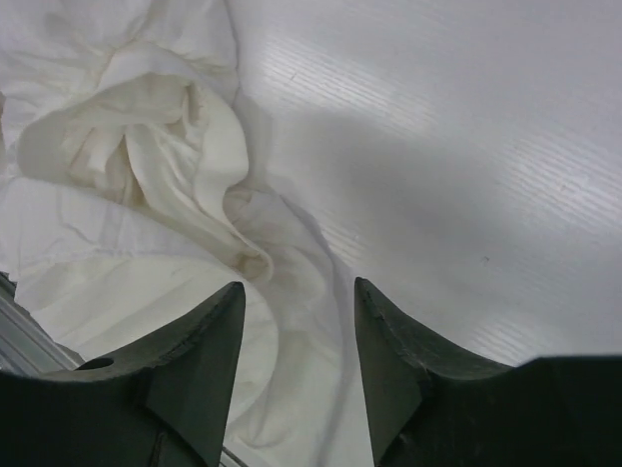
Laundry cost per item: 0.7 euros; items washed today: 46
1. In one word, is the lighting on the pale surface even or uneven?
Uneven
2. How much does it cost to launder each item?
It costs 0.7 euros per item.
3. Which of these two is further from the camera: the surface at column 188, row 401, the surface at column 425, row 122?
surface at column 425, row 122
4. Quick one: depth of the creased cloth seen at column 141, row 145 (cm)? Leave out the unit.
27.1
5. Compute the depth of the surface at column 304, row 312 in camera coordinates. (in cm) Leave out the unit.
27.4
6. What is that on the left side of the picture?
It's a piece of rumpled white fabric.
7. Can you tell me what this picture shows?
A crumpled white cloth lies on a pale flat surface, with the two dark jaws of a gripper reaching in from the bottom of the view.
